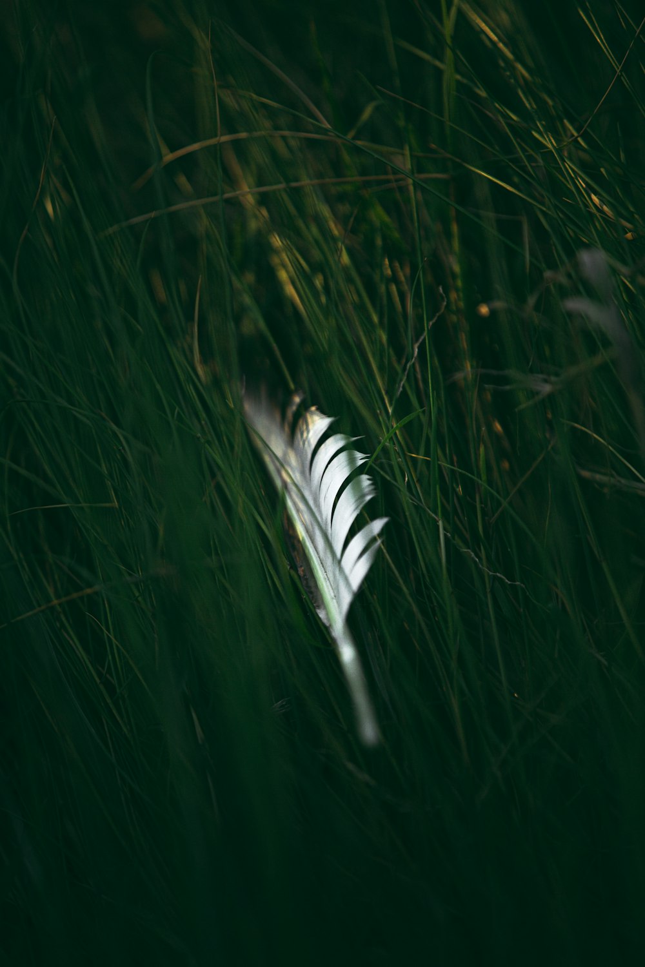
<question>How far is the feather quill shaft at (325, 522) from me, looking through this camera?</question>
<answer>roughly 30.6 centimetres</answer>
<question>Could you check which is nearer to the camera, pixel (538, 113) or pixel (128, 725)?</question>
<answer>pixel (128, 725)</answer>
<question>depth of pixel (213, 753)</question>
<answer>roughly 28.0 centimetres</answer>
<question>From this vantage point, how far off is pixel (57, 452)?</question>
<answer>roughly 33.8 centimetres</answer>
<question>Based on this photo, what's the distance between pixel (213, 753) and the feather quill shaft at (325, 522)?</question>
<answer>roughly 8.4 centimetres</answer>
